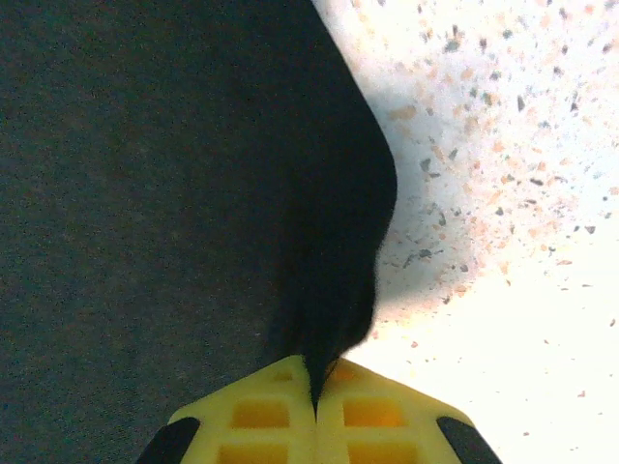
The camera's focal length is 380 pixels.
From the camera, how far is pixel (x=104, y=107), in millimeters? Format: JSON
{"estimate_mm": 111}
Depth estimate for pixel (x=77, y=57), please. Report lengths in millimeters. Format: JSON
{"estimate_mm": 109}
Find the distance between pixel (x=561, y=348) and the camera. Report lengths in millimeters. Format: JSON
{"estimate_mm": 104}
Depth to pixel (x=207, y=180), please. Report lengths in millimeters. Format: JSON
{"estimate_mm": 110}
